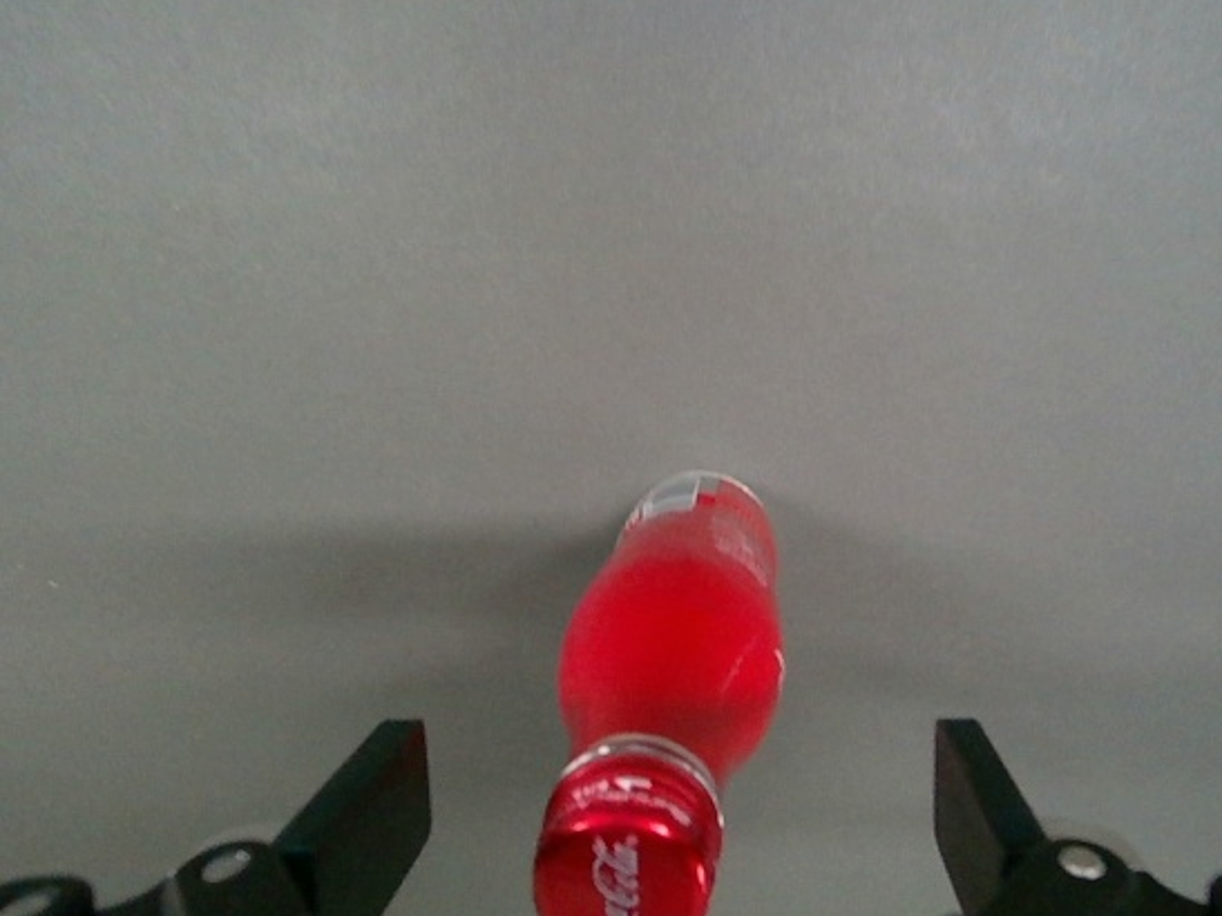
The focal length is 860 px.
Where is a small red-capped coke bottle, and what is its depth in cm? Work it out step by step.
Location: (673, 653)
Endpoints: (559, 685), (751, 749)
Apparent size = √((751 − 559)² + (749 − 685)²) = 202 px
True size ≈ 4.2 cm
Distance = focal length × true size / apparent size = 860 × 4.2 / 202 = 17.9 cm
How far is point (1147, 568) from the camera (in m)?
0.30
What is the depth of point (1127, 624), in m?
0.31
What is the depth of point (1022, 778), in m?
0.32
